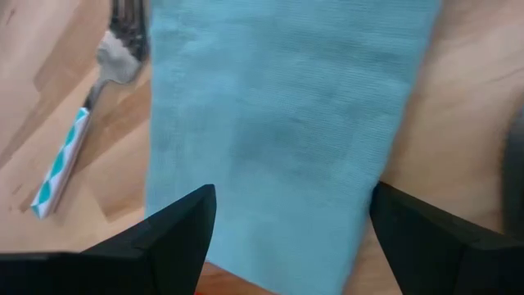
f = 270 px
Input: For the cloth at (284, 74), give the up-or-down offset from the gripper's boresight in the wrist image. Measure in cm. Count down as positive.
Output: -4.6
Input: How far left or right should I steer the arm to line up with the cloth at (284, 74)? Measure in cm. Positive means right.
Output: -0.3
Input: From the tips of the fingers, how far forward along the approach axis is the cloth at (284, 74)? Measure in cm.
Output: 1.5
